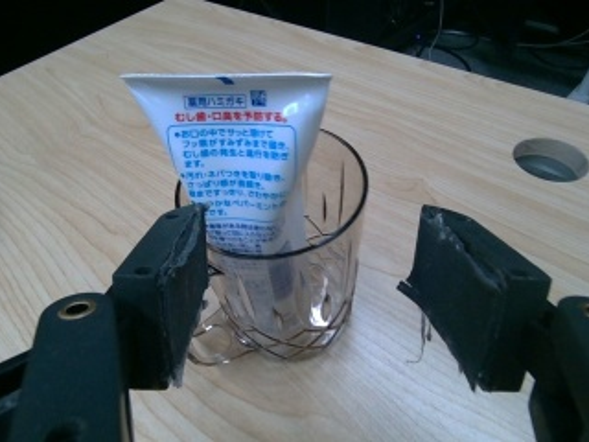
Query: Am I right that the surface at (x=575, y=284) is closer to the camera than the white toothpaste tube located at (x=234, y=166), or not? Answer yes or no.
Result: No
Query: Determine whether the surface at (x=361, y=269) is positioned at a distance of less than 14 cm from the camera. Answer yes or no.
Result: No
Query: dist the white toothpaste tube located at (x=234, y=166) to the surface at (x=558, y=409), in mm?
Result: 99 mm
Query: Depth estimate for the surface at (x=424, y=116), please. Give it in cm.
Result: 34.7 cm
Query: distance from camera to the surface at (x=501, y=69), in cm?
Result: 154.9 cm
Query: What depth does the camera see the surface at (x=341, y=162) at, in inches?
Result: 7.1 in
